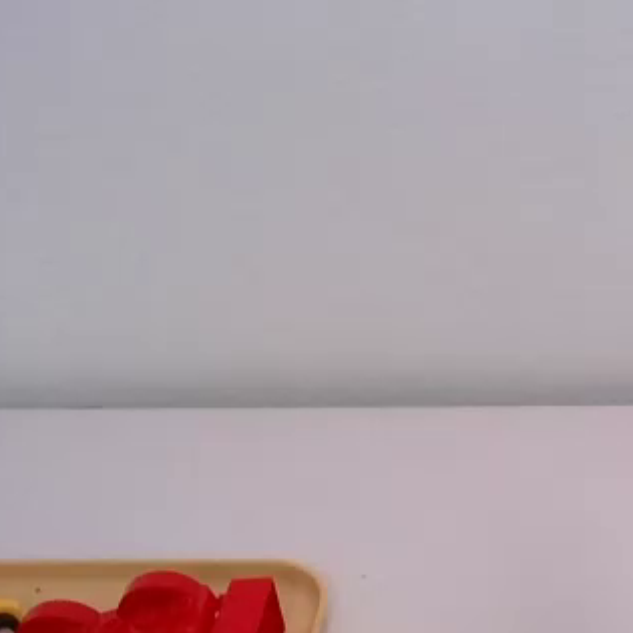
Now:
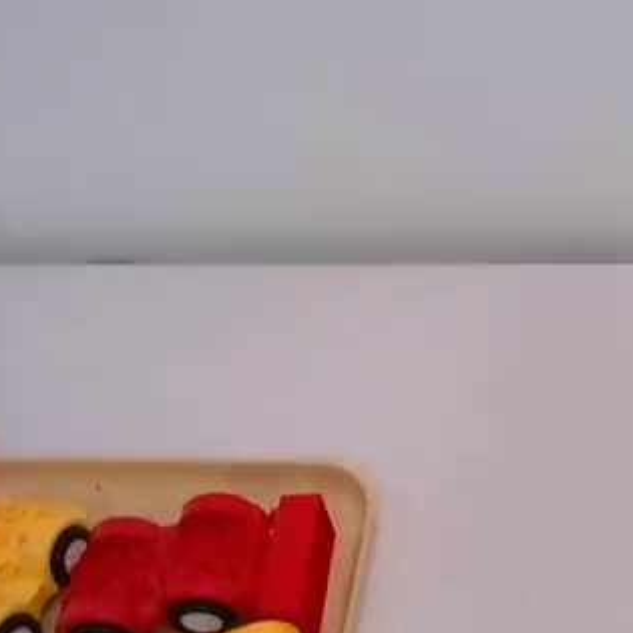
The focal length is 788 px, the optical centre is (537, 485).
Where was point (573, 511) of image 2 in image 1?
[533, 606]
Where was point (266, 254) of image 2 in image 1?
[238, 399]
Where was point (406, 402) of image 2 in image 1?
[366, 514]
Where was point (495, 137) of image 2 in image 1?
[458, 289]
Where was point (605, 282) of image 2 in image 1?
[563, 418]
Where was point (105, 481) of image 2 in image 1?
[47, 583]
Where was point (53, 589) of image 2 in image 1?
out of view
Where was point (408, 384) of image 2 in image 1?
[369, 500]
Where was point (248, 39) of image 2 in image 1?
[239, 201]
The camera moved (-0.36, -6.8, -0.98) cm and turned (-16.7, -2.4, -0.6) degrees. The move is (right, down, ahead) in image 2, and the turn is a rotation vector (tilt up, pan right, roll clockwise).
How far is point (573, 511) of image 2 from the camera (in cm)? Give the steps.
Same point in image 1: (533, 606)
Lens distortion: small
Without the rotation = (533, 606) rotated by (16.7, 2.4, 0.6) degrees = (566, 375)
Parallax in y = 375 - 511 = -136 px
Pixels from centre = 375 - 485 = -110 px
Depth = (focal length · move down - pixels from centre · move ahead) / parallax = (788 · (-6.8) - (-110) · (-0.98)) / (-136) = (-5358.4 - 107.8) / (-136) = -5466.2 / (-136) = 40.2 cm
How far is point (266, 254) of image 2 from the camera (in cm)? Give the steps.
Same point in image 1: (238, 399)
Lens distortion: small
Without the rotation = (238, 399) rotated by (16.7, 2.4, 0.6) degrees = (256, 152)
Parallax in y = 152 - 254 = -102 px
Pixels from centre = 152 - 485 = -333 px
Depth = (focal length · move down - pixels from centre · move ahead) / parallax = (788 · (-6.8) - (-333) · (-0.98)) / (-102) = (-5358.4 - 326.34) / (-102) = -5684.74 / (-102) = 55.7 cm
